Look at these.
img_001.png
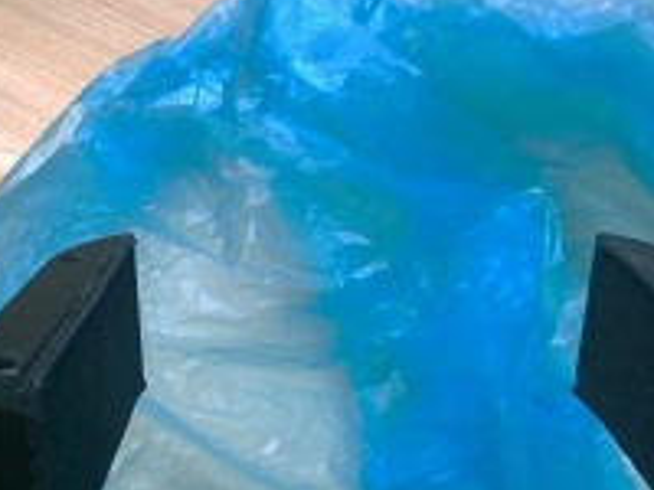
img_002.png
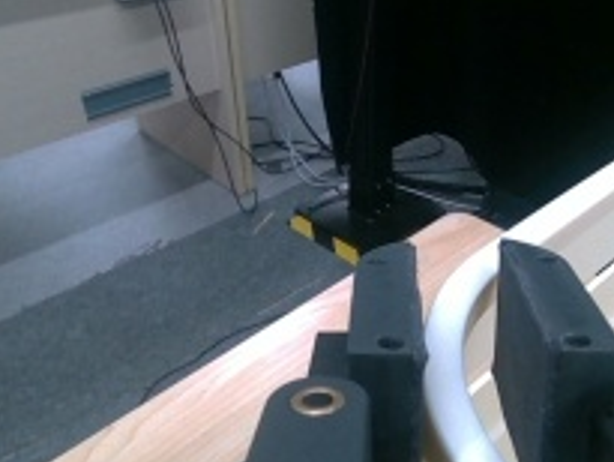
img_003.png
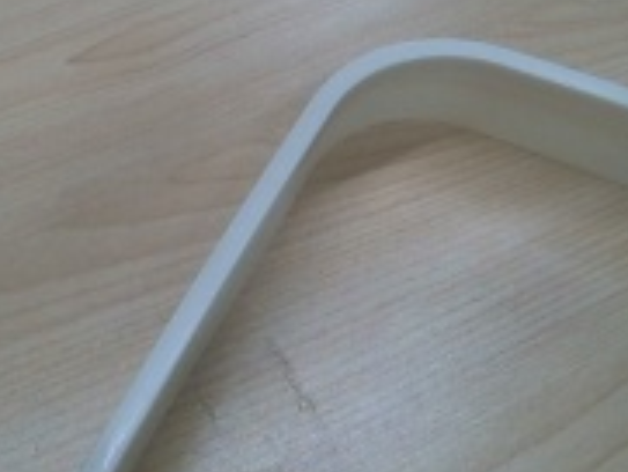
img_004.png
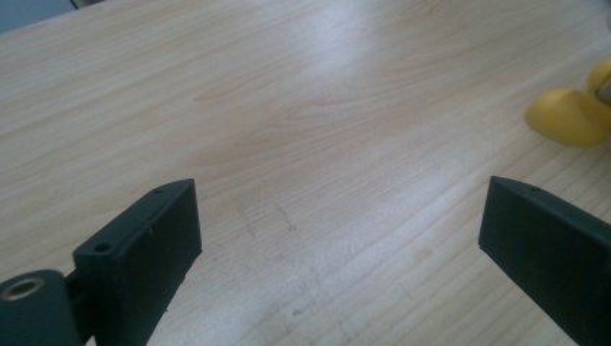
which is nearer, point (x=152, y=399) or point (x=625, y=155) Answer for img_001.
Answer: Going with point (x=152, y=399).
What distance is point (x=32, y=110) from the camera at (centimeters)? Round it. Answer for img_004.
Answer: It's roughly 23cm from the lens.
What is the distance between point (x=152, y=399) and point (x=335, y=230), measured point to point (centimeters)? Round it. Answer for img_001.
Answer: 7cm or so.
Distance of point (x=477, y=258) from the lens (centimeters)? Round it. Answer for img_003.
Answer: Roughly 20cm from the viewpoint.
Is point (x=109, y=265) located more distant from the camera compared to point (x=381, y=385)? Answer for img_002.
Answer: yes
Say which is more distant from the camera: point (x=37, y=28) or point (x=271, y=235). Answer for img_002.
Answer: I'd go with point (x=271, y=235).
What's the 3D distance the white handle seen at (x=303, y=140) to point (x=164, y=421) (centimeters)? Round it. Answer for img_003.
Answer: About 7cm, straight-line.
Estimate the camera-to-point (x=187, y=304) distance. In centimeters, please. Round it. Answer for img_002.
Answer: 149cm, roughly.
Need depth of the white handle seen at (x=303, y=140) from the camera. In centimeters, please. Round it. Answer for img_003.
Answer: The white handle seen at (x=303, y=140) sits about 17cm away.
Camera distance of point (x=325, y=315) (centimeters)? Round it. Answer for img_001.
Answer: Around 19cm.
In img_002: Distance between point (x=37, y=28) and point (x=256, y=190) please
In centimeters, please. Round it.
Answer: Straight line: 67cm.
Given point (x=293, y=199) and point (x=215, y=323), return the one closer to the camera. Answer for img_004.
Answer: Closer: point (x=215, y=323)
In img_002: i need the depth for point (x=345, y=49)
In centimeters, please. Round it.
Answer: It's roughly 146cm from the lens.
